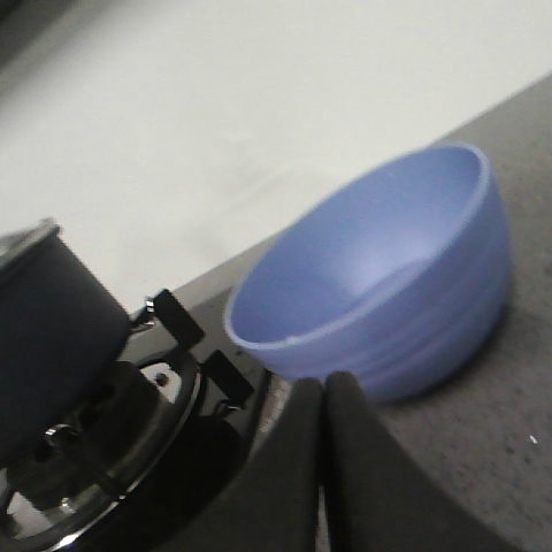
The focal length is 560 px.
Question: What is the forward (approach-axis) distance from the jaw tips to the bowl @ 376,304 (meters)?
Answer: That'd be 0.085 meters.

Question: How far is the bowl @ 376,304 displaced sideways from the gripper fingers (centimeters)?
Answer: It's 1.9 centimeters to the right.

